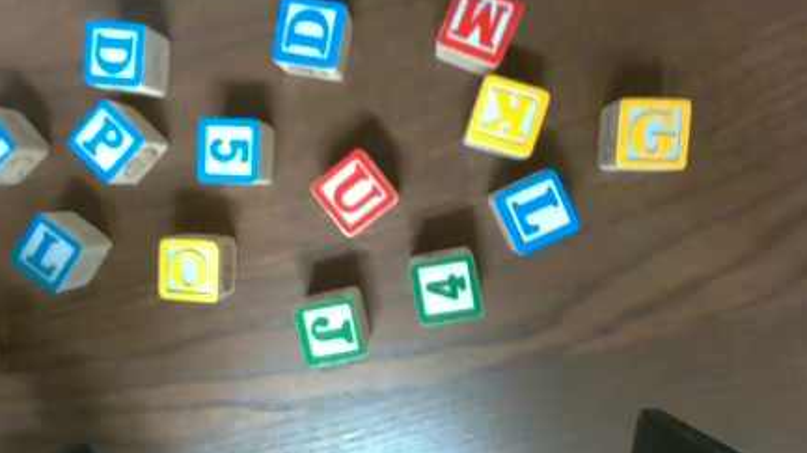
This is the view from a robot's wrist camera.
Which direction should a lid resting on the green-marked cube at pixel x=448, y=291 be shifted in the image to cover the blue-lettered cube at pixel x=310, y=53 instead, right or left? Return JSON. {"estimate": "left"}
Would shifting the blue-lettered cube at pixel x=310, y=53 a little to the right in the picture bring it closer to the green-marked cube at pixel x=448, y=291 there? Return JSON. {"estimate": "yes"}
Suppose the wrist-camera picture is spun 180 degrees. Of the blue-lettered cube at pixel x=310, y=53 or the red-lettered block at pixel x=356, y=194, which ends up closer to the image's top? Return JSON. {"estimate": "the red-lettered block"}
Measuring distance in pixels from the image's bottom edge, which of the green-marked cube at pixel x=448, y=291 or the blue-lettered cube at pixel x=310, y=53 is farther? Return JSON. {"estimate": "the blue-lettered cube"}
